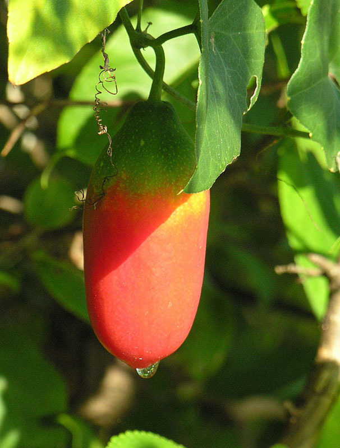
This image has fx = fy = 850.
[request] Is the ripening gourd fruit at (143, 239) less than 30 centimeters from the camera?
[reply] Yep.
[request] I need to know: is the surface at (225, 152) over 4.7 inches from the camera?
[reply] Yep.
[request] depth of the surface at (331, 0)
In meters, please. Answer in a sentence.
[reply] The camera sees the surface at (331, 0) at a depth of 0.181 meters.
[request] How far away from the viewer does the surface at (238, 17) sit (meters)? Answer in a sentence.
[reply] The z-distance from the camera to the surface at (238, 17) is 0.173 meters.
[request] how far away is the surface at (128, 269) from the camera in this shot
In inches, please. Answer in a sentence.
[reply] The surface at (128, 269) has a depth from the camera of 6.9 inches.
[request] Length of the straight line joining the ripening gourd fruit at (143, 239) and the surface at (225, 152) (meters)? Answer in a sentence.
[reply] Going straight from the ripening gourd fruit at (143, 239) to the surface at (225, 152) covers 0.025 meters.
